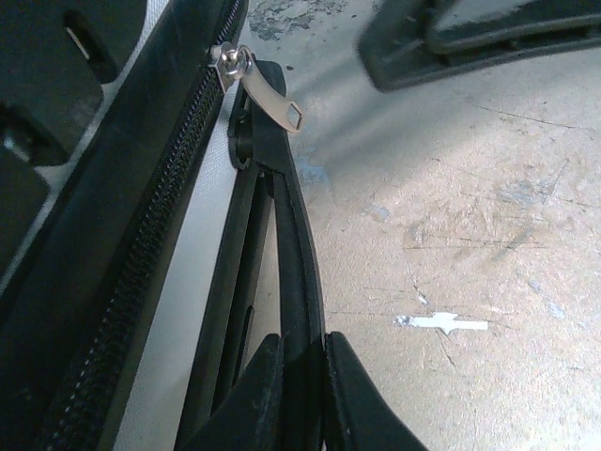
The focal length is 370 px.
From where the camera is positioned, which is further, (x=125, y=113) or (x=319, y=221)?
(x=319, y=221)

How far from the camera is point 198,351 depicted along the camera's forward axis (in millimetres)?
109

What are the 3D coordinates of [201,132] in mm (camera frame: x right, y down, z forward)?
(-28, -26, 103)

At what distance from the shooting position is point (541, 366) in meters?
0.146

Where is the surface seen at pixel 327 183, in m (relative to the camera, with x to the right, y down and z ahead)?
(0.014, -0.024, 0.205)

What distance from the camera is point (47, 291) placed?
60 mm

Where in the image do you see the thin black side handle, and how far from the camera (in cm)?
(291,235), 9.3 cm

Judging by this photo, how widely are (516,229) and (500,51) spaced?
118 mm

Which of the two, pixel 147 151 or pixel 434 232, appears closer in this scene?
pixel 147 151

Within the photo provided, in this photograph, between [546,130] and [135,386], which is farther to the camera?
[546,130]

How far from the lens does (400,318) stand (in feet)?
0.538

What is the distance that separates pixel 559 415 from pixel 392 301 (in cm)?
7.4

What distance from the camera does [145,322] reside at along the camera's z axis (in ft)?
0.262

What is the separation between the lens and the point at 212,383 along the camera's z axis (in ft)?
0.366

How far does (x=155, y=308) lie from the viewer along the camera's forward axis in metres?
0.084

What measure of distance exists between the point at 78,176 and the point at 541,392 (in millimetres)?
171

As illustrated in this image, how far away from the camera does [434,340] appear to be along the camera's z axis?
15.7cm

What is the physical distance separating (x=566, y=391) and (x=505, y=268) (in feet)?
0.173
